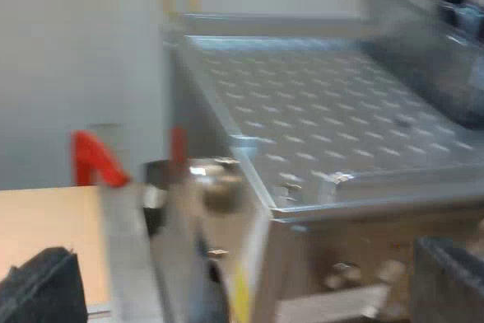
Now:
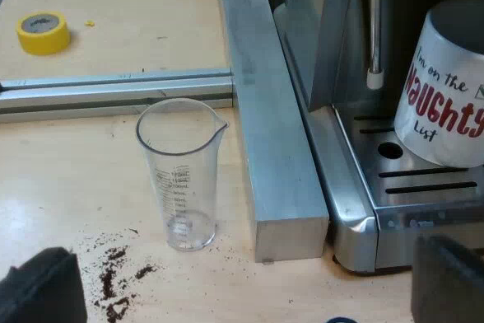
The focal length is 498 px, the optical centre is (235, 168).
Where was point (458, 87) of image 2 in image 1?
out of view
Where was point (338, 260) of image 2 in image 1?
out of view
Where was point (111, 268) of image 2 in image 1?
out of view
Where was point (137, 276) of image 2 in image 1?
out of view
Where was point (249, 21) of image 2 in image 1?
[128, 252]
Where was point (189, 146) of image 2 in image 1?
out of view
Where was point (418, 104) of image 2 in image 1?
out of view
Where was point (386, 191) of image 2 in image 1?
out of view
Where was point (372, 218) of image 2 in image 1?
out of view
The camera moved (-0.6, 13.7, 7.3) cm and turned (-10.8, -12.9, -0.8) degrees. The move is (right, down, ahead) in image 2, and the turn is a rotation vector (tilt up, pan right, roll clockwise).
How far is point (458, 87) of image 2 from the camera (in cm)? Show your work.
In image 1: out of view, so can't triangulate
Depth by eye ~ 32.0 cm
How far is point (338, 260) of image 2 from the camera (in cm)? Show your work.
In image 1: out of view, so can't triangulate
Depth by eye ~ 36.5 cm
